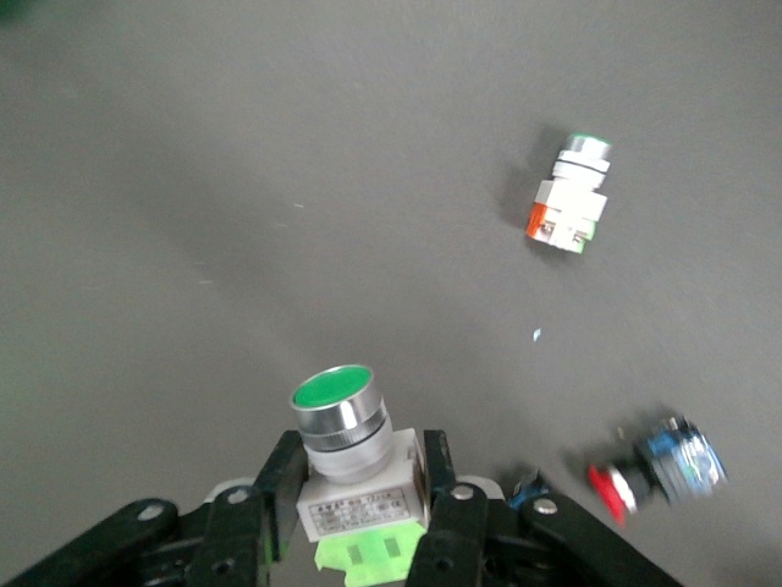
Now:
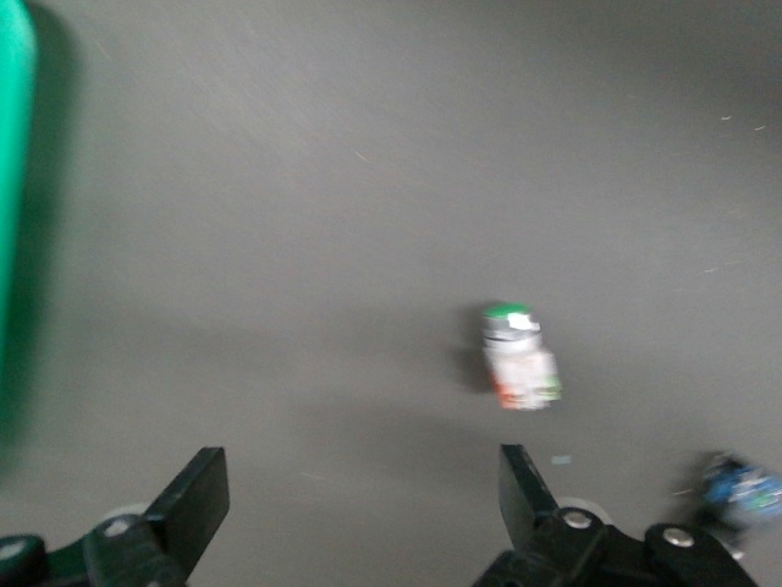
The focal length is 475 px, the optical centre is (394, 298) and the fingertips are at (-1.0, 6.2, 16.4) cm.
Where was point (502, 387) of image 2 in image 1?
[543, 208]
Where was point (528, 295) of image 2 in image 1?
[618, 128]
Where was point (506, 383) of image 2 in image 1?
[549, 206]
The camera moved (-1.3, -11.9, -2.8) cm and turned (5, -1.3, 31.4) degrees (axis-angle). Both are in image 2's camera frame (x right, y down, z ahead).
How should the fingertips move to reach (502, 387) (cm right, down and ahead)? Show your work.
Same point in image 1: (543, 208)
Lens distortion: small
Corrected for the turn = (543, 208) rotated by (-5, 1.3, -31.4) degrees = (494, 182)
Disparity in y = 182 - 387 = -205 px
Pixels from centre = 182 - 298 = -116 px
Depth = (focal length * move down - pixels from centre * move ahead) / disparity = (475 * (-11.9) - (-116) * (-2.8)) / (-205) = (-5652.5 - 324.8) / (-205) = -5977.3 / (-205) = 29.2 cm
Right of the camera = (x - centre x) * depth / focal length = (502 - 394) * 29.2 / 475 = 6.6 cm
Down from the camera = (y - centre y) * depth / focal length = (387 - 298) * 29.2 / 475 = 5.5 cm
Offset = (right, down, depth) - fingertips = (6.6, 5.5, 29.2) - (-1.0, 6.2, 16.4) = (7.6, -0.7, 12.8) cm
Would closing now pinch that exact spot? no
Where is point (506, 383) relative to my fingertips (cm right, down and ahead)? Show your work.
Same point in image 1: (549, 206)
Lens distortion: small
Corrected for the turn = (549, 206) rotated by (-5, 1.3, -31.4) degrees = (498, 177)
Disparity in y = 177 - 383 = -206 px
Pixels from centre = 177 - 298 = -121 px
Depth = (focal length * move down - pixels from centre * move ahead) / disparity = (475 * (-11.9) - (-121) * (-2.8)) / (-206) = (-5652.5 - 338.8) / (-206) = -5991.3 / (-206) = 29.1 cm
Right of the camera = (x - centre x) * depth / focal length = (506 - 394) * 29.1 / 475 = 6.9 cm
Down from the camera = (y - centre y) * depth / focal length = (383 - 298) * 29.1 / 475 = 5.2 cm
Offset = (right, down, depth) - fingertips = (6.9, 5.2, 29.1) - (-1.0, 6.2, 16.4) = (7.9, -1.0, 12.7) cm
Would closing now pinch that exact spot? no
